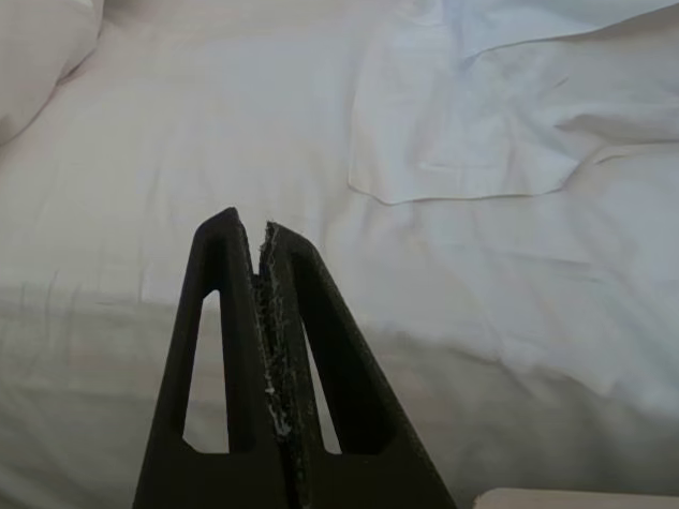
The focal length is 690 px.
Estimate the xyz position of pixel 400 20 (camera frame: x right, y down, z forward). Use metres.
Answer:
(0.042, -0.170, 0.522)

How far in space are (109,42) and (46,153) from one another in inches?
5.37

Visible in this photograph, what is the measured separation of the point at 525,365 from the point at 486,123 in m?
0.138

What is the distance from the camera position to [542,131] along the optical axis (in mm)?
405

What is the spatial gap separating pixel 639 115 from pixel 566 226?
0.078 metres

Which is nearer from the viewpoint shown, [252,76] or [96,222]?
[96,222]

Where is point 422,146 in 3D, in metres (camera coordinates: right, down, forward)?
(0.044, -0.061, 0.409)

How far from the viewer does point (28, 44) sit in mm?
384

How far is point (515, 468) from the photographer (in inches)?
15.32

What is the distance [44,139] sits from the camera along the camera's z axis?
14.86 inches

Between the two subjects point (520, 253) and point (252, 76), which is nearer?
point (520, 253)

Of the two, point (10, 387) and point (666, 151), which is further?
point (666, 151)

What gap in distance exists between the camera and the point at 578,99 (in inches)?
16.07

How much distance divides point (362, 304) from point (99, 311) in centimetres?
13.5

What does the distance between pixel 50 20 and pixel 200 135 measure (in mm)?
124

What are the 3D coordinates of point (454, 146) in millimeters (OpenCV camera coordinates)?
(62, -60, 407)

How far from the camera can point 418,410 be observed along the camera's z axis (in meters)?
0.372

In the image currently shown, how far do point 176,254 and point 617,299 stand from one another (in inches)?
8.88

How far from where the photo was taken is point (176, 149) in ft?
1.276

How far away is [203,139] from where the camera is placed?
398 millimetres

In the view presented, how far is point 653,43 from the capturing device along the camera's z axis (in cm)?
40.9
